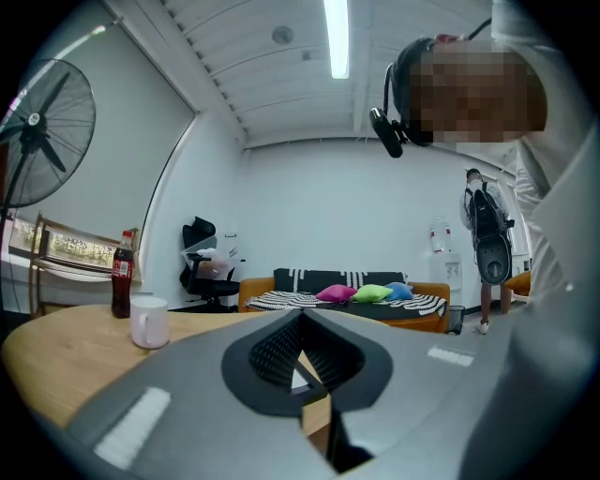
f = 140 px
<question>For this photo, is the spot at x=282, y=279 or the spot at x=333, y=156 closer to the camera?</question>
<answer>The spot at x=282, y=279, it seems.</answer>
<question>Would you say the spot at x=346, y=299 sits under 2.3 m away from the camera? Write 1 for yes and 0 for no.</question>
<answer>1</answer>
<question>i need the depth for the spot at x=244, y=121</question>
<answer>Roughly 1.86 m.</answer>
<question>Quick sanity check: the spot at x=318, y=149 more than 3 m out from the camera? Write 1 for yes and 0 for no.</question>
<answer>0</answer>
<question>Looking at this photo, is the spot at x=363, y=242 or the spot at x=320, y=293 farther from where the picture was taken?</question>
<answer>The spot at x=363, y=242 is further away.</answer>
